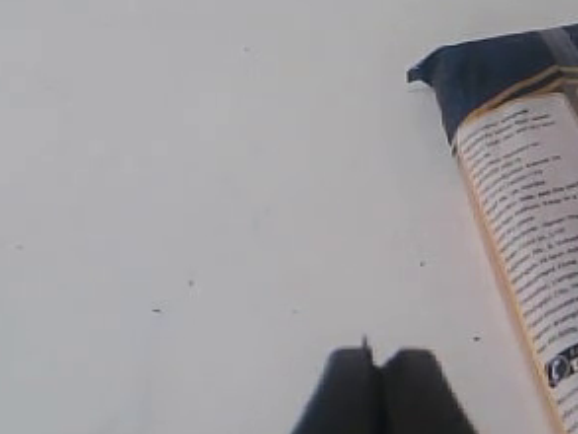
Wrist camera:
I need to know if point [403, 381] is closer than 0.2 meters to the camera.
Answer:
yes
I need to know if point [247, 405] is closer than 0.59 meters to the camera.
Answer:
yes
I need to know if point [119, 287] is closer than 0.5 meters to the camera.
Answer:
yes
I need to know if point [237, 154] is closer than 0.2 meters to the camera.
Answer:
no
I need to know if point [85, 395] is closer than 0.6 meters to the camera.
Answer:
yes
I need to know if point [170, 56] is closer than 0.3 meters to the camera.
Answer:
no
